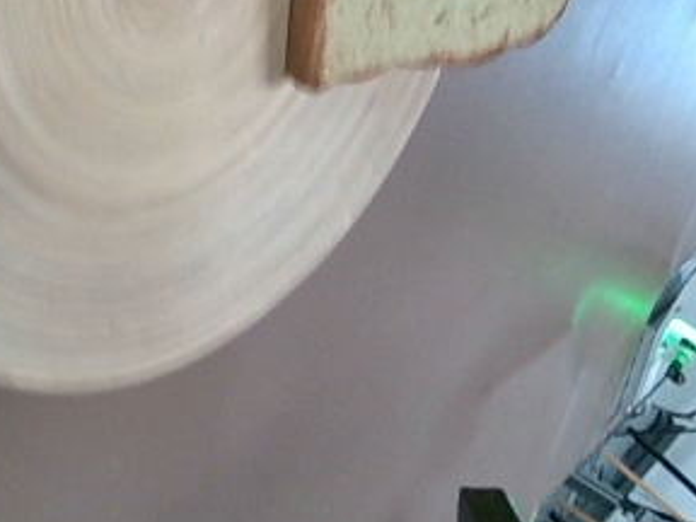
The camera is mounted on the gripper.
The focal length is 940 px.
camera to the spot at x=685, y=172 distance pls roughly 1100 millimeters
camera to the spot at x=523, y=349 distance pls roughly 891 millimeters
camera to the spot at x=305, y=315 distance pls roughly 521 millimeters
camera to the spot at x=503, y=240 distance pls roughly 717 millimeters
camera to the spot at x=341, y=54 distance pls roughly 366 millimeters
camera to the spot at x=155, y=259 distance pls roughly 358 millimeters
